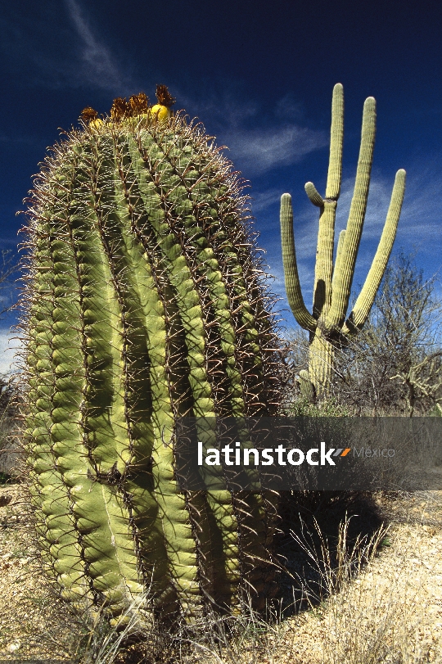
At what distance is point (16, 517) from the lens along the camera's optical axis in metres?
3.97

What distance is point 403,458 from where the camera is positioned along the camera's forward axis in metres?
6.09

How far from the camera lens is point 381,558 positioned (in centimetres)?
328

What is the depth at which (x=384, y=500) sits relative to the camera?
483 centimetres

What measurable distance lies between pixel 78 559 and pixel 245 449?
3.17 ft

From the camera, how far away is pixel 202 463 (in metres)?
2.19

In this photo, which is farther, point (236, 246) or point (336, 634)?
point (236, 246)

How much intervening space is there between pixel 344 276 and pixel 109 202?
8.49 m

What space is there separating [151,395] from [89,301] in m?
0.54

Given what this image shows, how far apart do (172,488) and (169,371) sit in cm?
54

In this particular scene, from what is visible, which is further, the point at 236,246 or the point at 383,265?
the point at 383,265

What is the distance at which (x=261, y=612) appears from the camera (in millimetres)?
2488

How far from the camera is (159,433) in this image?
2144 millimetres

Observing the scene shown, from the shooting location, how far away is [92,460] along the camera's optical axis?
6.88ft

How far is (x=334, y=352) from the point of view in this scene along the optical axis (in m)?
9.98

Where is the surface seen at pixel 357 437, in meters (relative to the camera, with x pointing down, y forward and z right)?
(1.44, 6.12, 1.85)

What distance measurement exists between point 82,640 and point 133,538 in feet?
1.80

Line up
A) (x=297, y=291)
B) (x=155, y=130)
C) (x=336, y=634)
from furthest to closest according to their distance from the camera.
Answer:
(x=297, y=291)
(x=155, y=130)
(x=336, y=634)

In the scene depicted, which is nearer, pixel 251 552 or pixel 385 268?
pixel 251 552

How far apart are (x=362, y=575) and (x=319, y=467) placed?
1469 mm

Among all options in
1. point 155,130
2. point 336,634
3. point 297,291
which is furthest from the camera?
point 297,291

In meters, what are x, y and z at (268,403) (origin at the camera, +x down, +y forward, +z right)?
(0.39, 2.50, 0.26)

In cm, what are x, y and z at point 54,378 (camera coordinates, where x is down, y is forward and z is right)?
(23, 221, -81)
